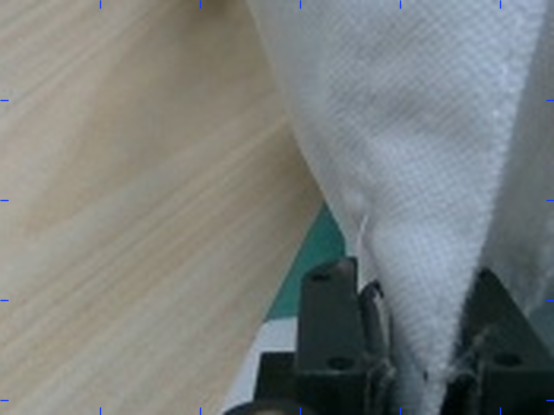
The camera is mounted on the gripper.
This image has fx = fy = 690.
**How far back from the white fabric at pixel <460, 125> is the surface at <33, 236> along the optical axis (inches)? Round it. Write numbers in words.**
Three inches.

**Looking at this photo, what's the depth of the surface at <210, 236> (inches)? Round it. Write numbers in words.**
Six inches.

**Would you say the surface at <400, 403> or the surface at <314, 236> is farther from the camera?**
The surface at <314, 236>.

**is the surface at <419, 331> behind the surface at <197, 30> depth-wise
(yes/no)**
No.

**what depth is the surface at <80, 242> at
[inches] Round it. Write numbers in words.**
Six inches.

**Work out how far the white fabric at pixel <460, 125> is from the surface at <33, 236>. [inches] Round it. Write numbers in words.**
Four inches.

